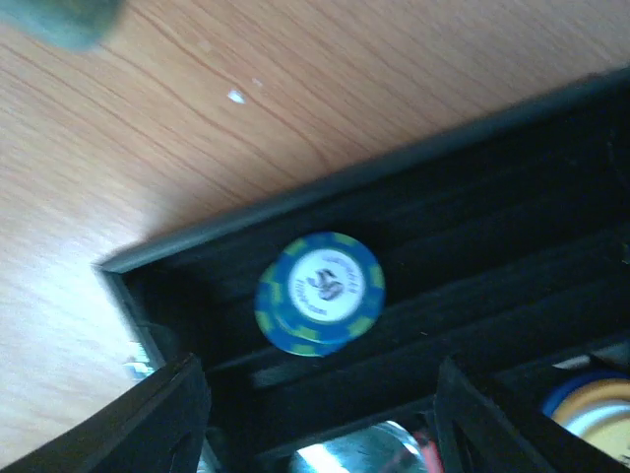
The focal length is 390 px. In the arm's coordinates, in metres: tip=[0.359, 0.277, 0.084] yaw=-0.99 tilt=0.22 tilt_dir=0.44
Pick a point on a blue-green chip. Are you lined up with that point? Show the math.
Blue-green chip: pixel (327, 285)
Where the gripper would land: (316, 306)
Gap right in the picture ≈ 0.004 m
Gap up in the picture ≈ 0.007 m
Picture right, in the arm's axes = (cos(yaw), sin(yaw)) = (cos(-0.99), sin(-0.99)) = (0.549, -0.836)
Picture up, in the arm's axes = (-sin(yaw), cos(yaw)) = (0.836, 0.549)
Move = gap right · picture right + gap up · picture up = 0.004 · (0.549, -0.836) + 0.007 · (0.836, 0.549) = (0.008, 0.000) m
New position = tip + move = (0.359, 0.277) + (0.008, 0.000) = (0.367, 0.277) m
Distance to move = √(0.008² + 0.000²) = 0.008 m
Lined up (within 0.02 m)? 0.008 < 0.02, so yes
